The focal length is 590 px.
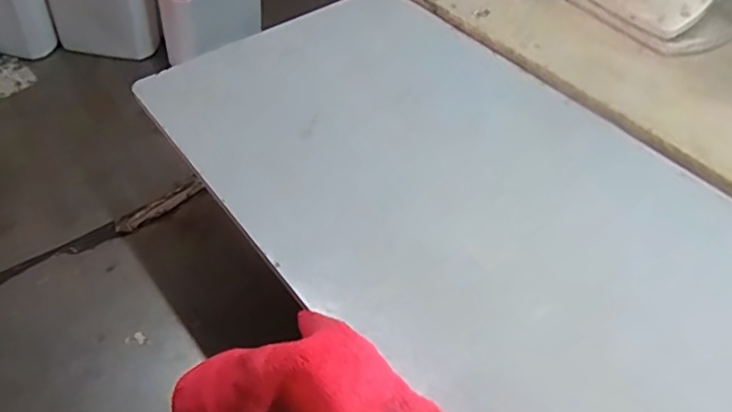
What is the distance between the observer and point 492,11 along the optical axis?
47.4 centimetres

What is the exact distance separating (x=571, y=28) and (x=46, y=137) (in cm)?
47.4

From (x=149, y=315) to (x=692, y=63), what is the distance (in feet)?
1.364

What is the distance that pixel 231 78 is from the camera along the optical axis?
1.462 feet

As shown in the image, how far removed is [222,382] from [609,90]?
1.011ft

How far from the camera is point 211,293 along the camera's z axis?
0.485m

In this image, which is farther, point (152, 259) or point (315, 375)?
point (152, 259)

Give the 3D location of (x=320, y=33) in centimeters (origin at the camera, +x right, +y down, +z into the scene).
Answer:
(-3.8, -13.6, 47.5)

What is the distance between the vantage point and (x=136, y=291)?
1.441ft

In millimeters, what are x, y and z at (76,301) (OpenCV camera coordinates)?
(-225, 74, 426)

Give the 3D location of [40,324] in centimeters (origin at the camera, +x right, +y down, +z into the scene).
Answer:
(-24.6, 8.9, 40.8)

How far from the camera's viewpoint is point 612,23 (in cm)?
47.0

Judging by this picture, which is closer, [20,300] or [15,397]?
[15,397]

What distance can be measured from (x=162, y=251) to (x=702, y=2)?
1.394ft

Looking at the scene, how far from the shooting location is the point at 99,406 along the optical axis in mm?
373

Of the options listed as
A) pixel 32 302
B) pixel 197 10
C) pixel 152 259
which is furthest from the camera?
pixel 197 10

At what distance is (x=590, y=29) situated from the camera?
0.468m

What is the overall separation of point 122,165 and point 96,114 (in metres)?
0.097

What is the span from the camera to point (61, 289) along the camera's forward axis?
0.433m

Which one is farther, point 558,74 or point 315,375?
point 558,74

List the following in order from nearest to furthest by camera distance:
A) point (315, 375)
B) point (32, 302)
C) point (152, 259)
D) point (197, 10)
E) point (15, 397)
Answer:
point (315, 375) → point (15, 397) → point (32, 302) → point (152, 259) → point (197, 10)

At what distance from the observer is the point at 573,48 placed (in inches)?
17.68

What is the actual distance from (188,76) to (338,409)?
284 mm
